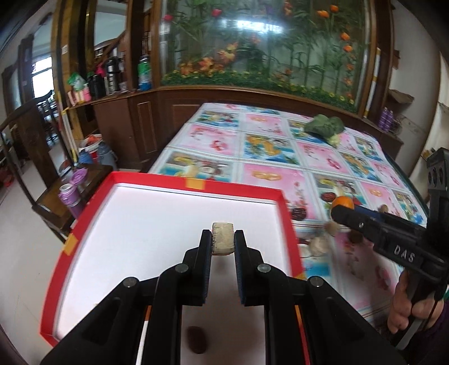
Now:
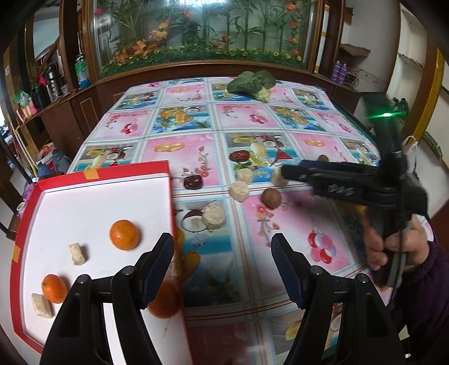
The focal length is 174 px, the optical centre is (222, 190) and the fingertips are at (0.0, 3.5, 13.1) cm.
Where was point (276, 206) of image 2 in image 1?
[357, 243]
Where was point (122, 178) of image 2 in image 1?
[231, 196]
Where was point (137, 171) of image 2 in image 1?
[250, 193]
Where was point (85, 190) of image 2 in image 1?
[180, 197]
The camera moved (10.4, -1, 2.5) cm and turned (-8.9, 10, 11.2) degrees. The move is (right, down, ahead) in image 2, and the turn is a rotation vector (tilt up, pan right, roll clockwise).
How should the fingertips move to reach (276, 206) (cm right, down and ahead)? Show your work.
Same point in image 1: (357, 243)
Lens distortion: too large to triangulate
Estimated depth ~ 20.5 cm
Right of the camera ~ 6.7 cm
Down from the camera ~ 2.0 cm
Offset = (right, down, depth) - fingertips = (6.7, 2.0, 20.5) - (0.0, 3.5, 13.1) = (6.7, -1.5, 7.4) cm
If I closed now, would that point be between the fingertips? no
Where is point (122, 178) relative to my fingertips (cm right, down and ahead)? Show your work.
Same point in image 1: (231, 196)
Lens distortion: too large to triangulate
Estimated depth ~ 20.9 cm
Right of the camera ~ -13.7 cm
Down from the camera ~ -1.6 cm
Offset = (right, down, depth) - fingertips = (-13.7, -1.6, 20.9) - (0.0, 3.5, 13.1) = (-13.7, -5.1, 7.8) cm
If I closed now, would that point be between the fingertips? no
